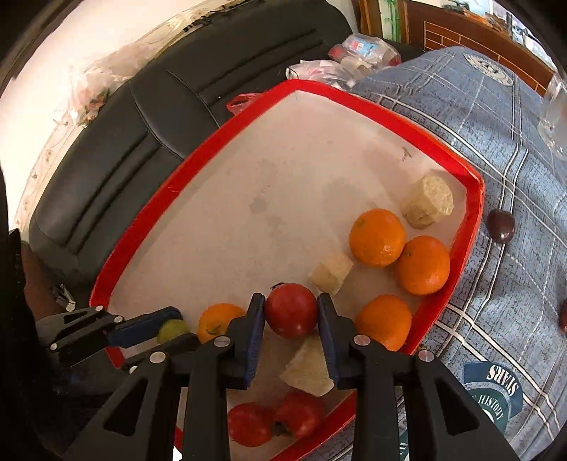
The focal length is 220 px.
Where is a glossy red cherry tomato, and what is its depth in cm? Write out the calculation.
Location: (290, 309)
Edges: (286, 283), (295, 337)
Size in pixels = sqrt((295 - 286)**2 + (337 - 283)**2) = 55 px
True size ~ 2.9 cm
Distance from the camera = focal length * true size / size in pixels = 220 * 2.9 / 55 = 11.6 cm
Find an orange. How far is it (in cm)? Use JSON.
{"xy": [376, 237], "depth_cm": 11.3}
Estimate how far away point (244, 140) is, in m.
0.181
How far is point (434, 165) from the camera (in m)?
0.142
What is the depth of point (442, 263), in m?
0.099
